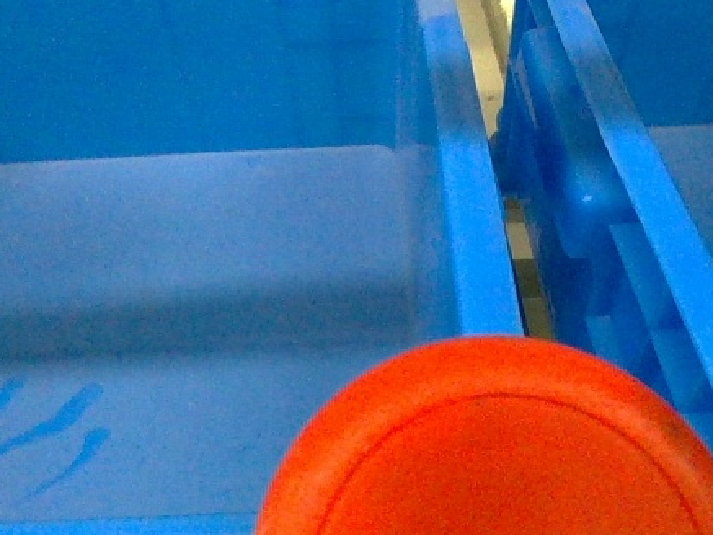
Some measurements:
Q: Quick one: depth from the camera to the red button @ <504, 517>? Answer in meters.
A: about 0.067m
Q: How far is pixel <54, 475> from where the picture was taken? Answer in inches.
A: about 12.4in
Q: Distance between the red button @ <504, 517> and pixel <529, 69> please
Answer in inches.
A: about 9.8in
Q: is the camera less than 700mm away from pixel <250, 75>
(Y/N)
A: Y
